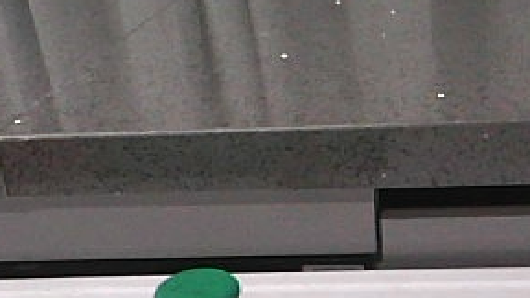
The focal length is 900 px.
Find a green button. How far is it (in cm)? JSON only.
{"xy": [195, 295], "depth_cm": 39.5}
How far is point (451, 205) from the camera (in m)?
0.553
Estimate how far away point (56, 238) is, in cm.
58.3
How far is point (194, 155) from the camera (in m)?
0.533
